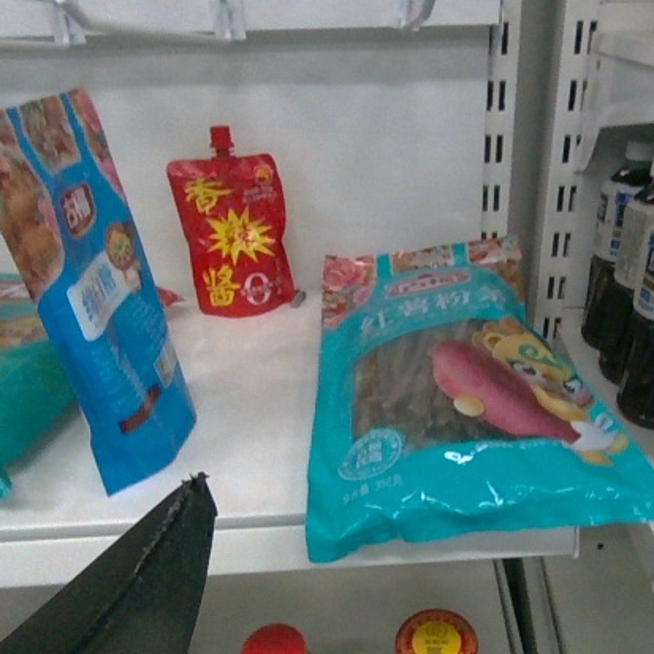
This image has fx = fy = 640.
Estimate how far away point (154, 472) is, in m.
0.416
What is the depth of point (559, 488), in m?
0.350
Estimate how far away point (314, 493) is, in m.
0.369
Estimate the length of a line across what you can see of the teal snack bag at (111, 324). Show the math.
Actual size ≈ 22.5 cm
Opposite edges: (16, 107), (171, 461)
Size in pixels = √((171 − 16)² + (461 − 107)²) = 386 px
